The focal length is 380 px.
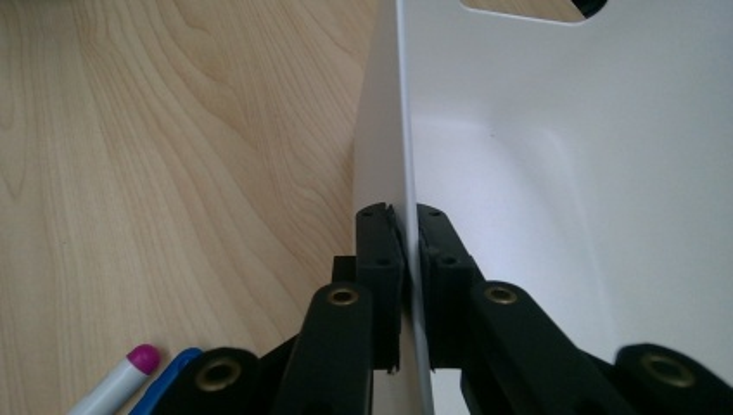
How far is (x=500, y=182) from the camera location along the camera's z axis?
0.266m

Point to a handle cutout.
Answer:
(519, 9)

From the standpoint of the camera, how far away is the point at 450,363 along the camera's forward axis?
0.267 feet

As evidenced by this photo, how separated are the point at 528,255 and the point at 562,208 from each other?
1.95 inches

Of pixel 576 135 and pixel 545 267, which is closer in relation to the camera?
pixel 545 267

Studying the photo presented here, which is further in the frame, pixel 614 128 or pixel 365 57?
pixel 365 57

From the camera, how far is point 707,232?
8.09 inches

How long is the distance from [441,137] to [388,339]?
0.216m

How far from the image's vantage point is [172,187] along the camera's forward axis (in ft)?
0.751

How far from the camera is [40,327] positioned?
189 mm

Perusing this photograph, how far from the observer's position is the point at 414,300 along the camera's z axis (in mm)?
82

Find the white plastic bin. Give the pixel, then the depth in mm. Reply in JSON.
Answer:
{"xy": [554, 173], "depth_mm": 276}

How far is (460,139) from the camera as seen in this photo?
0.274 meters

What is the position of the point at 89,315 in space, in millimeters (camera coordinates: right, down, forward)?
(-144, 56, 195)

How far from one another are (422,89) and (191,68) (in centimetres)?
16.5

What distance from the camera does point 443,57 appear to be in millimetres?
240

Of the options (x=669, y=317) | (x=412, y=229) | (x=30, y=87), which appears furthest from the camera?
(x=30, y=87)

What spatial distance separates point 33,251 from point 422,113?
0.251 m

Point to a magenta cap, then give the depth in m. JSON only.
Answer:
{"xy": [142, 357], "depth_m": 0.182}

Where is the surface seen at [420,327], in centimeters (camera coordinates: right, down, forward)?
(1.2, 2.5, 7.9)
